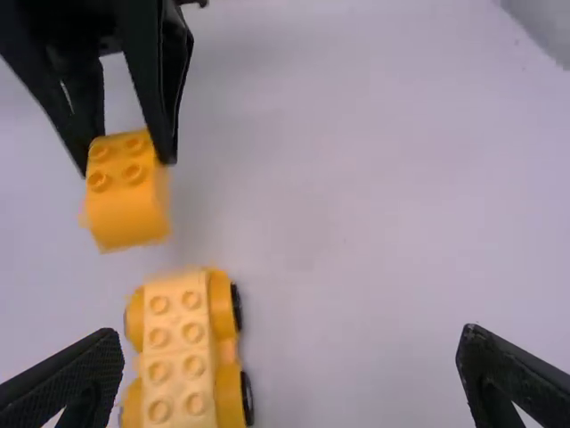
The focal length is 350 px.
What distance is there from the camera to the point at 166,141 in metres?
0.16

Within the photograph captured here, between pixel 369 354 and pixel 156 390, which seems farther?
pixel 369 354

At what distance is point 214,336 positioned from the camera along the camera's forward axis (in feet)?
0.59

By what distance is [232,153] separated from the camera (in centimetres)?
27.3

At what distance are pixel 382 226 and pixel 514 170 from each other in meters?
0.12

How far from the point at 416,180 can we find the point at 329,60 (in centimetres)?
14.8

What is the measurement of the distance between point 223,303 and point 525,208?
224mm

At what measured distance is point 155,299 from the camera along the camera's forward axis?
179 mm

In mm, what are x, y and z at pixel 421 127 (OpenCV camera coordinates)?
(112, -75, 288)

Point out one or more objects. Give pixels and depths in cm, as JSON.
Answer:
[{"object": "held block", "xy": [132, 191], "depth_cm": 15.2}]

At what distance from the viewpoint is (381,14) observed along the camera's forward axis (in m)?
0.36

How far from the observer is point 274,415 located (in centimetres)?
18.8

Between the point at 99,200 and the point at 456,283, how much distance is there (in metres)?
0.21

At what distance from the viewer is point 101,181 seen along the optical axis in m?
0.15

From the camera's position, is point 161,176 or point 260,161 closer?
point 161,176

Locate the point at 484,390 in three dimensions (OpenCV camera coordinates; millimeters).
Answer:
(47, 41, 82)

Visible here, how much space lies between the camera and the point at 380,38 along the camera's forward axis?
34.4 centimetres
